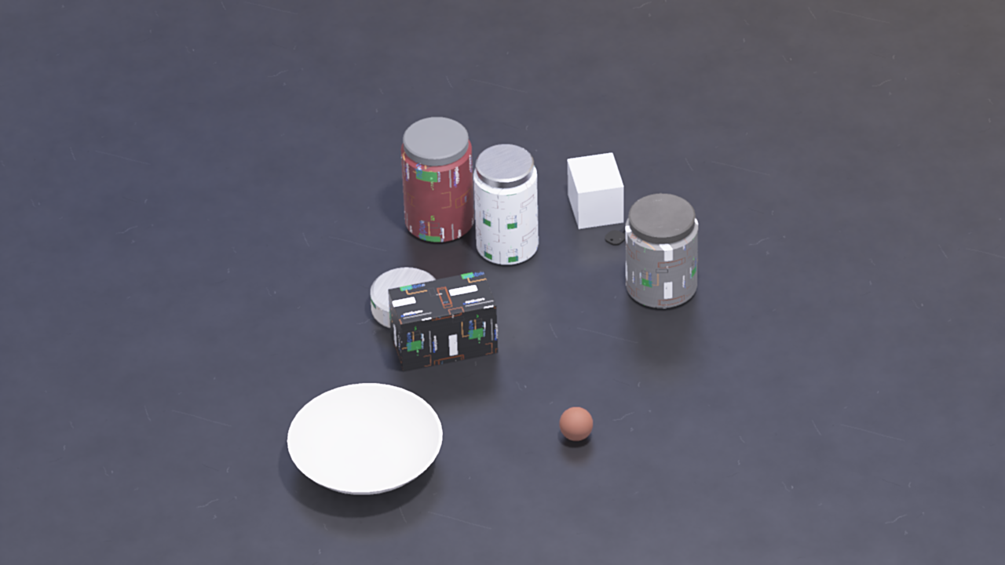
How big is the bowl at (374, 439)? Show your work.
Actual span ≈ 18.0 cm
Endpoints: (288, 439), (440, 439)
Span in the image = 440 - 288 = 152 px
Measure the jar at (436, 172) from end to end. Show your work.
Actual span ≈ 15.8 cm
Endpoints: (434, 117), (440, 241)
Span in the image = sqrt((440 - 434)^2 + (241 - 117)^2) = 124 px
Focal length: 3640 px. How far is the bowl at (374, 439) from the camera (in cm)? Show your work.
Distance from the camera = focal length * actual span / span in the image = 3640 * 18.0 / 152 = 431.1 cm
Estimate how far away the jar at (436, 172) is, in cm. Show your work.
Distance from the camera = focal length * actual span / span in the image = 3640 * 15.8 / 124 = 463.8 cm
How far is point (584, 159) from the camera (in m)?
4.607
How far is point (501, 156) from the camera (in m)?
4.492
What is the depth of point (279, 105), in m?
4.800
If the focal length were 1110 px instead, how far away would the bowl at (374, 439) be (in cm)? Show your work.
Distance from the camera = focal length * actual span / span in the image = 1110 * 18.0 / 152 = 131.4 cm
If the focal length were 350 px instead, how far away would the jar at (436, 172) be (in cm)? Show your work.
Distance from the camera = focal length * actual span / span in the image = 350 * 15.8 / 124 = 44.6 cm
